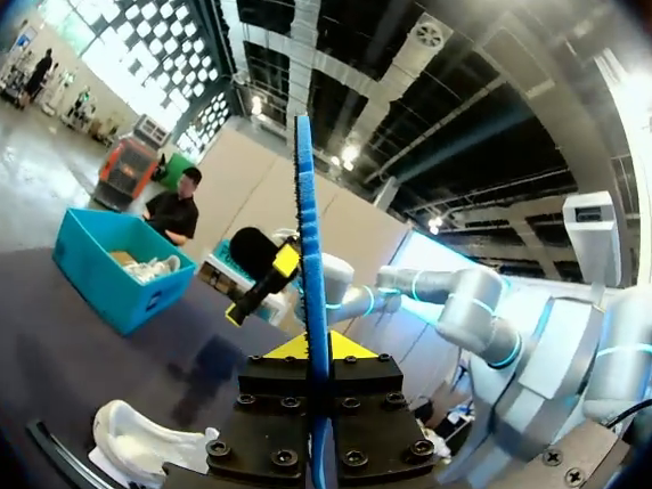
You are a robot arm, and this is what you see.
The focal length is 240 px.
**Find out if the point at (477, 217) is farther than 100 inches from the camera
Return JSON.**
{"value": true}

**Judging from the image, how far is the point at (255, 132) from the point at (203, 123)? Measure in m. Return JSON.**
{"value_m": 1.825}

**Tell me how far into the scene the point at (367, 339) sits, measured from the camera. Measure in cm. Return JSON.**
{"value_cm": 224.8}

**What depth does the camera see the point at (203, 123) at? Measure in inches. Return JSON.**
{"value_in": 245.1}

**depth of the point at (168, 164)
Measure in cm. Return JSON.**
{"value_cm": 536.9}

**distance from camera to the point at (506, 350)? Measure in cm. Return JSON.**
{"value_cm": 45.1}

